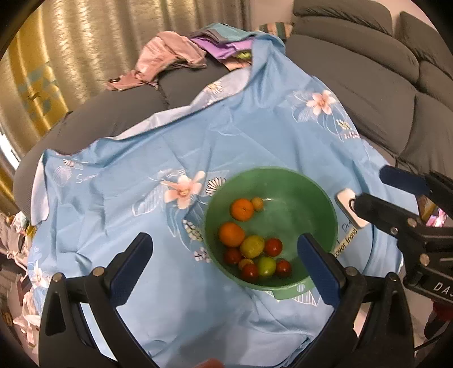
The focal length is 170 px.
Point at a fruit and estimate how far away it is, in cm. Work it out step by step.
Position in the image: (250, 249)
Opposite edges: (241, 254), (263, 238)
Span in the image = √((263 − 241)² + (254 − 238)²) = 27 px
Actual span ≈ 4.3 cm
Depth = focal length × actual span / span in the image = 170 × 4.3 / 27 = 27.1 cm
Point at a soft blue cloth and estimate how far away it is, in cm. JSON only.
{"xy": [127, 198], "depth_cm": 37.6}
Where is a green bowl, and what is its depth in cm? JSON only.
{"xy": [317, 192], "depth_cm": 26.3}
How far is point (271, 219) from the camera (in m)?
0.319
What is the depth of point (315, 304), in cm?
20.6
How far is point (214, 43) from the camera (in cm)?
49.9
